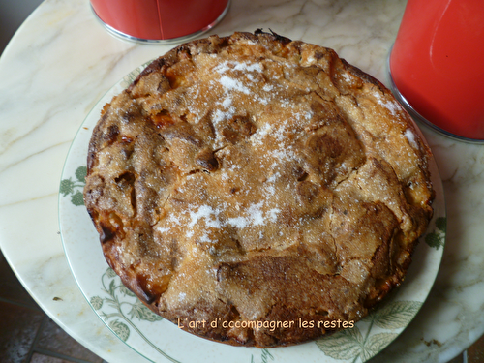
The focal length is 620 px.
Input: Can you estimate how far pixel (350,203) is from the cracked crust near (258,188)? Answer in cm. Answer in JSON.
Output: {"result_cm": 6.9}
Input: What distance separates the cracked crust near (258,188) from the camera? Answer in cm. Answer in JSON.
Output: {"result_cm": 45.9}
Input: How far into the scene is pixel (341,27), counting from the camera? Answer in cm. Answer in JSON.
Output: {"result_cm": 62.7}
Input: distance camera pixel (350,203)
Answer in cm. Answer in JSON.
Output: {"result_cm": 45.5}
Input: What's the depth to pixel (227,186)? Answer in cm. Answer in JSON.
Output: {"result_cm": 45.8}
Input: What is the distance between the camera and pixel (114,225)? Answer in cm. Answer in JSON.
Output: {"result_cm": 44.8}
